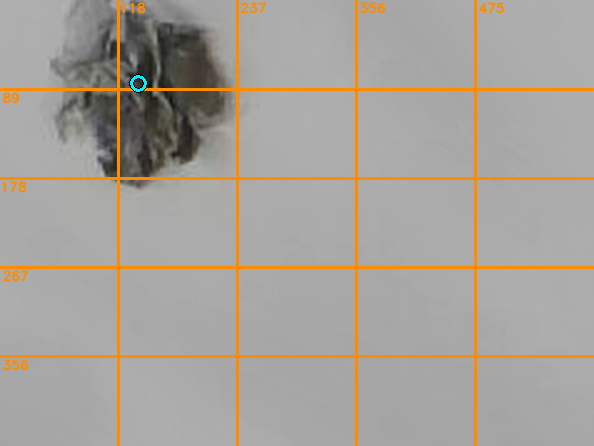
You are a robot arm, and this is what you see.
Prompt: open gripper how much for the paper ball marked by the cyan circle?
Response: 0.037 m

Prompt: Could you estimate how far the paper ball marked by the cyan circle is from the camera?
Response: 0.245 m

